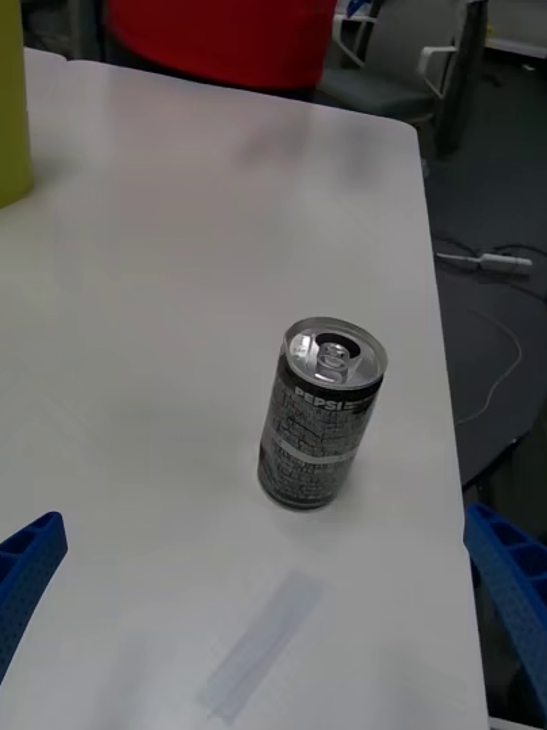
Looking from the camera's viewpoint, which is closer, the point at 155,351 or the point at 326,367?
the point at 326,367

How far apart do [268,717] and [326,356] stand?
16.3 centimetres

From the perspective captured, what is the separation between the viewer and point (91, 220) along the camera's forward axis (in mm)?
524

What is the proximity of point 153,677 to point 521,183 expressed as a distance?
3.34m

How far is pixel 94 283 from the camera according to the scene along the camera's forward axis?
0.45m

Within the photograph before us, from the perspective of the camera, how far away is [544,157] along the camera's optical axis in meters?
3.37

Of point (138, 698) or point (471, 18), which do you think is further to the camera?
point (471, 18)

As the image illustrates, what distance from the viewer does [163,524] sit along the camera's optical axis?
0.29 metres

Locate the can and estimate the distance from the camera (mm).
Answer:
(320, 421), 257 mm

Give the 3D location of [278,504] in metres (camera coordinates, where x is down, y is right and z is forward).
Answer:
(0.082, 0.003, 0.311)

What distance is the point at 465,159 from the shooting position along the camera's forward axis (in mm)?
3197

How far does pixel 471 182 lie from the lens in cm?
294.0

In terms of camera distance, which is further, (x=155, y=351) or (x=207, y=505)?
(x=155, y=351)

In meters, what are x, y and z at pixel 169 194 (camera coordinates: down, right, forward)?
(-0.187, -0.114, 0.587)

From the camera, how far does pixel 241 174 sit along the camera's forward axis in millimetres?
652

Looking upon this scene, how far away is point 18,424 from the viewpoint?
0.33 m

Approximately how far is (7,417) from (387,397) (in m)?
0.26

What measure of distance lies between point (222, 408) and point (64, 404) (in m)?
0.10
